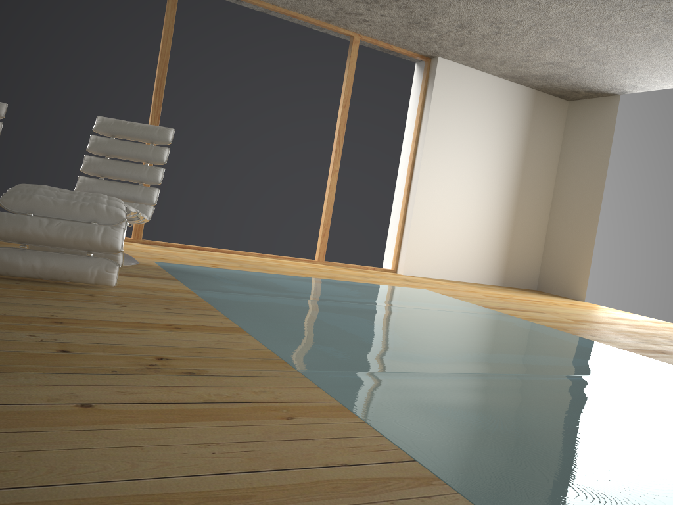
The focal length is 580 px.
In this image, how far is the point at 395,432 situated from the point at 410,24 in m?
4.84

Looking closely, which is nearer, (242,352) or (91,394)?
(91,394)

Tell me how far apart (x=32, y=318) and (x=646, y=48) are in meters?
5.35

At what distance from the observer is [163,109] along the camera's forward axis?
529cm

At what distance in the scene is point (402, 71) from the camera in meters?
6.42

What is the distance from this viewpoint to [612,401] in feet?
7.14

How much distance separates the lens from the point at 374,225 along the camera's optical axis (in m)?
6.45

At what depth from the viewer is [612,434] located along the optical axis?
175 centimetres

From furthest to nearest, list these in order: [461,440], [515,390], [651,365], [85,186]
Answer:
[85,186]
[651,365]
[515,390]
[461,440]

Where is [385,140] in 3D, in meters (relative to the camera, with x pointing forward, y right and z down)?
(6.41, 0.54, -1.04)

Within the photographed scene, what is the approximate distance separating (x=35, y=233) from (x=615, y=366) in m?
2.85

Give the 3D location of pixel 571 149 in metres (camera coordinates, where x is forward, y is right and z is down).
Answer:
(7.30, 2.94, -1.07)

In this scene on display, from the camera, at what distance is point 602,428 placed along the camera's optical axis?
5.93ft

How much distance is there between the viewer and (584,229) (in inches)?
275

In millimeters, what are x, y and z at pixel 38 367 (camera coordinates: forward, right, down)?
(1534, -785, 350)

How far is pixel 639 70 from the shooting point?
5.82m

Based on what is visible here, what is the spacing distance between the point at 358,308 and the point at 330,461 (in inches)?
87.9

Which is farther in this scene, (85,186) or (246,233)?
(246,233)

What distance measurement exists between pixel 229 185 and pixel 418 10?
7.78ft

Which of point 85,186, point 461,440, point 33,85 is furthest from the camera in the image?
point 33,85

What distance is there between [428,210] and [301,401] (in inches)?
203

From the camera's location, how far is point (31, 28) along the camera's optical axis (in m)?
4.75

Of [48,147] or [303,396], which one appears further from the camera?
[48,147]
